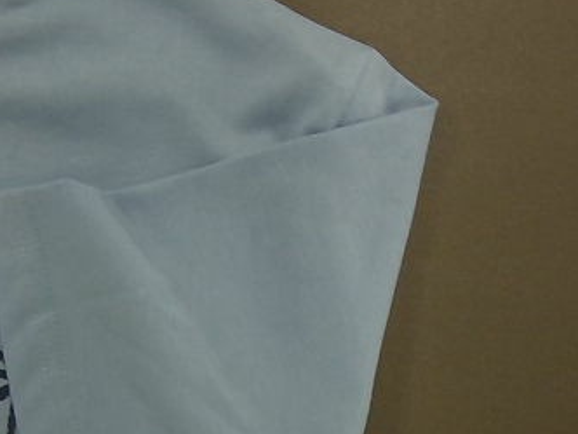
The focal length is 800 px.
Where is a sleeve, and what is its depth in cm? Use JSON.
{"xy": [192, 316], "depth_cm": 29.9}
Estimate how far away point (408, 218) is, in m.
0.306
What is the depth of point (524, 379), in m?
0.306
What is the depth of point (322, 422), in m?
0.296
